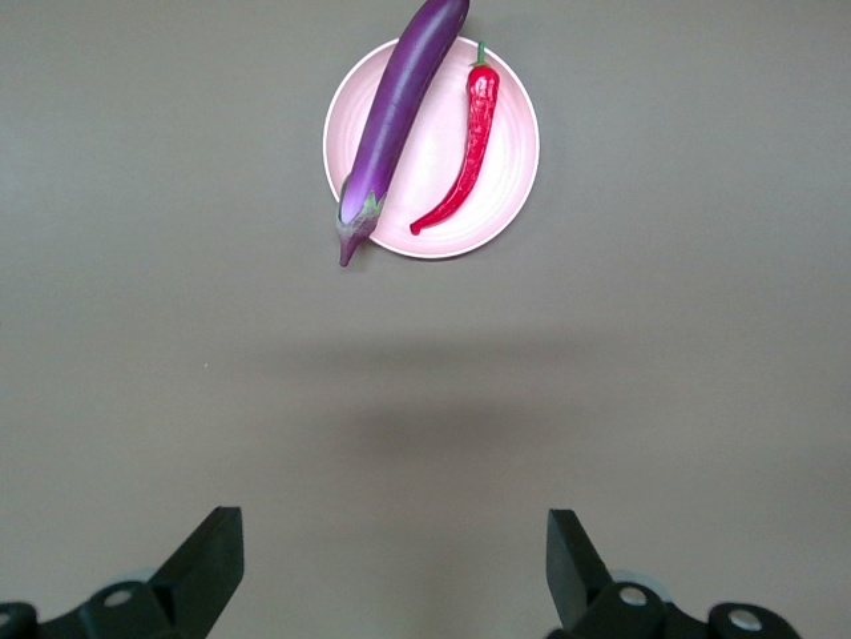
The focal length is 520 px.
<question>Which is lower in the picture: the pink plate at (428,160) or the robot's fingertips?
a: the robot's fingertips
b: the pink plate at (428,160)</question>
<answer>a</answer>
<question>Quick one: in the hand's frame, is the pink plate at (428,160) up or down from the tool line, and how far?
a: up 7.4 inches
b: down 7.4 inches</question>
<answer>a</answer>
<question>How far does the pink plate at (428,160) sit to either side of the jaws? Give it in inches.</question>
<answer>right 0.4 inches</answer>
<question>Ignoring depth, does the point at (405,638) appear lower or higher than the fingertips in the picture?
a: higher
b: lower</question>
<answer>b</answer>
